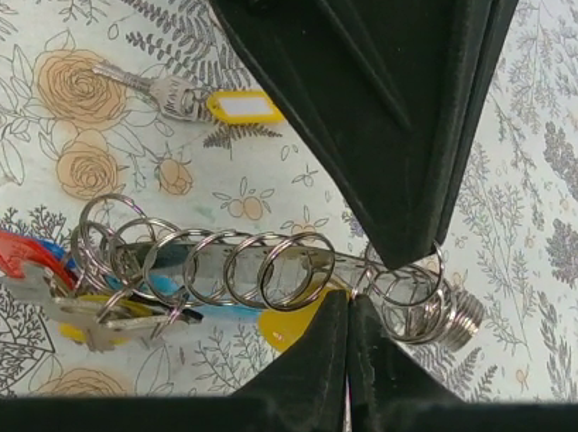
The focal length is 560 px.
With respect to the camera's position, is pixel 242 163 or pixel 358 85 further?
pixel 242 163

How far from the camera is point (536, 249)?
16.62 inches

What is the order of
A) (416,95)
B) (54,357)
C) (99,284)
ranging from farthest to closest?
(54,357) > (99,284) > (416,95)

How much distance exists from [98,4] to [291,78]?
0.19 metres

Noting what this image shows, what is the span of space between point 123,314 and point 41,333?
60 mm

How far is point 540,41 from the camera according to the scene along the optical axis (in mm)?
507

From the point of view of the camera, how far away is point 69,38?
0.890ft

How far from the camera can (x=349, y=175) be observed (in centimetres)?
13.7

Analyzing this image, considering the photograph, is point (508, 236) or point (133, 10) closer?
point (133, 10)

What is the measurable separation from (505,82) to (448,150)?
37.8cm

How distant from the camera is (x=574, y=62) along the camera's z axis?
533mm

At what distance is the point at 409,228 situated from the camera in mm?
132

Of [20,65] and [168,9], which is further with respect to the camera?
[168,9]

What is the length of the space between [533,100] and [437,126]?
1.334ft

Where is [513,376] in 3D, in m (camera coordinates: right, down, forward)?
(0.158, 0.113, 0.370)

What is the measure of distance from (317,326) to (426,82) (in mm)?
58

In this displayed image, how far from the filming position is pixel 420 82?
0.12 meters

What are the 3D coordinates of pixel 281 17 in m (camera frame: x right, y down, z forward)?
(-0.001, -0.047, 0.135)

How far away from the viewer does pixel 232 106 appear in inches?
11.86

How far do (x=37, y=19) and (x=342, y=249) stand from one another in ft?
0.62

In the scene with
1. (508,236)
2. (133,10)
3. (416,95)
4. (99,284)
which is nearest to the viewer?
(416,95)

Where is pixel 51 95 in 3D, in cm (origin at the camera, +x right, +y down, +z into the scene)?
(-10.4, -5.3, 26.0)

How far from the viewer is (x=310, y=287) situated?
0.521 ft
